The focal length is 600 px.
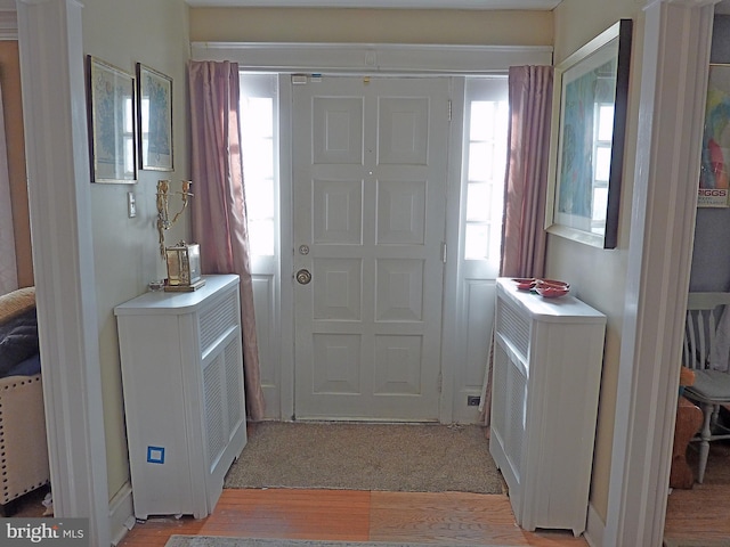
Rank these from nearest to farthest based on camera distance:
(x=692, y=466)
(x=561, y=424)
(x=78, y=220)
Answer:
(x=78, y=220) < (x=561, y=424) < (x=692, y=466)

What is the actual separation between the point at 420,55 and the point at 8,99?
2.25m

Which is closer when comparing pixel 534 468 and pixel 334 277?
pixel 534 468

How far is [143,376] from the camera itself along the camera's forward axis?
8.02 feet

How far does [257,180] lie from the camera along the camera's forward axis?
133 inches

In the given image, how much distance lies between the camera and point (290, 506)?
2.70m

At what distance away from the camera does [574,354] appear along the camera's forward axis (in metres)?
2.39

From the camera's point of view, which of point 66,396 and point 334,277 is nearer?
point 66,396

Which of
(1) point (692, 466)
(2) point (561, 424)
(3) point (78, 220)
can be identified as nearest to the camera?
(3) point (78, 220)

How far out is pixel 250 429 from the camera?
3473 mm

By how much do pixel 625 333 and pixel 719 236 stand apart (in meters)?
1.37

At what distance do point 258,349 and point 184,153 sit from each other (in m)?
1.17

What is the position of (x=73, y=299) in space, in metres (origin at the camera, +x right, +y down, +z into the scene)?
(-1.02, 0.09, 2.10)

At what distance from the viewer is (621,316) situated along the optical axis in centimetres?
226

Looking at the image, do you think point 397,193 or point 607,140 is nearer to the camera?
point 607,140

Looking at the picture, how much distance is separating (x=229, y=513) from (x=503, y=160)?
225cm

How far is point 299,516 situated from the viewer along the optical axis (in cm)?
261

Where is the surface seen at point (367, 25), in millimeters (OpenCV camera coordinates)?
(15, -1322, 3199)

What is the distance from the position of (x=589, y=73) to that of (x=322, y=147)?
1429mm

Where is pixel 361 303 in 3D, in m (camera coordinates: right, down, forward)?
(-0.02, 0.18, 3.49)

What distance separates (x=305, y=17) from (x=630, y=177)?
1.92 m

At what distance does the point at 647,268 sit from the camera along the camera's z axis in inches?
80.9

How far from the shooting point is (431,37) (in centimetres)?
321
